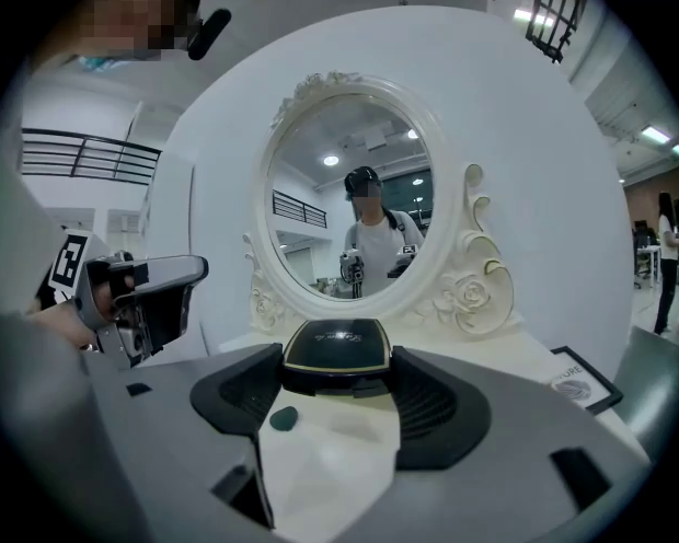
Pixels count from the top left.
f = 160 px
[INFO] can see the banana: N
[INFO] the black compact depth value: 3.8 inches
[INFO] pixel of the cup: no cup in view
